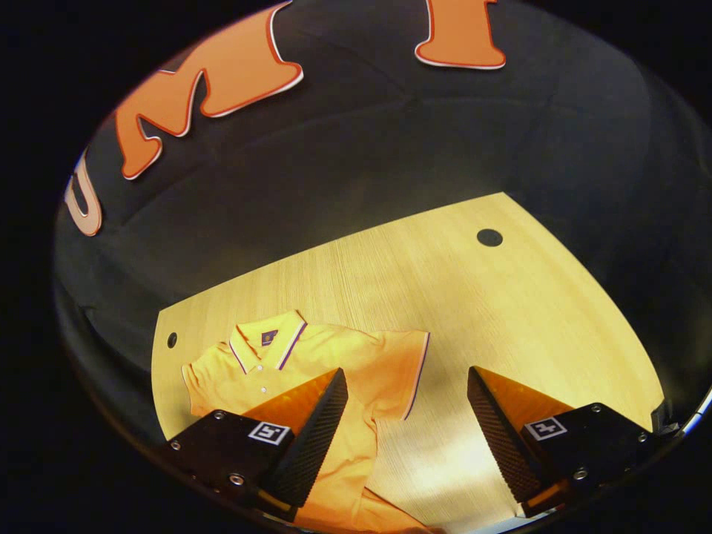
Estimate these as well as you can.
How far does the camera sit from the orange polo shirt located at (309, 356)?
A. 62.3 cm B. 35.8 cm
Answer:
B
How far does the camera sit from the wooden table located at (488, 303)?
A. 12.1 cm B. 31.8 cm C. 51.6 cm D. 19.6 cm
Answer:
B
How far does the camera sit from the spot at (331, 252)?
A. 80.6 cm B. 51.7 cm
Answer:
B
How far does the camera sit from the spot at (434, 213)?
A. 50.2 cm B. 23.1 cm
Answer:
A
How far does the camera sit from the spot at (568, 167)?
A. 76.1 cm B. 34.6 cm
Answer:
B
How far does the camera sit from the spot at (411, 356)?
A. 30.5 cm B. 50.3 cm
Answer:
A
